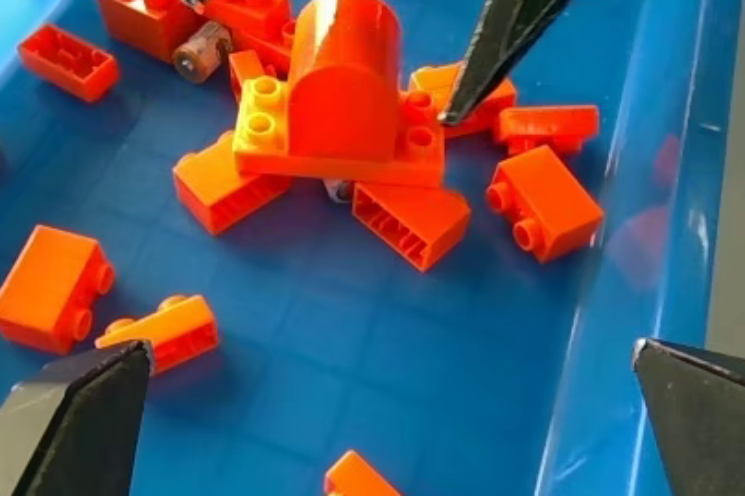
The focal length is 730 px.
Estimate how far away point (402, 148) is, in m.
0.199
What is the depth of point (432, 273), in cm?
20.8
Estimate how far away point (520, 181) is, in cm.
20.7
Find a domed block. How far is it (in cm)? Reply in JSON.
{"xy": [347, 59], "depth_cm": 17.1}
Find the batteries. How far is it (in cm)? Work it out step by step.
Location: (200, 52)
Edge pixels: (182, 75), (227, 29)
Span in pixels = √((227 − 182)² + (75 − 29)²) = 64 px
True span ≈ 2.1 cm
Depth = focal length × true span / span in pixels = 730 × 2.1 / 64 = 24.0 cm
